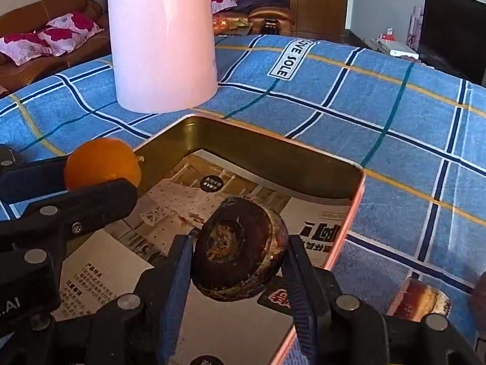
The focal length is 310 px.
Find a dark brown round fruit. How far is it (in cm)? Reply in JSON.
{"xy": [240, 247], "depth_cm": 10.6}
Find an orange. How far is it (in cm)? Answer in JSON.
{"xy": [96, 161], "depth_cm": 13.3}
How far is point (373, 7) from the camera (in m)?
2.95
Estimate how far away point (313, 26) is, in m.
3.95
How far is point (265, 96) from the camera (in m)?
0.38
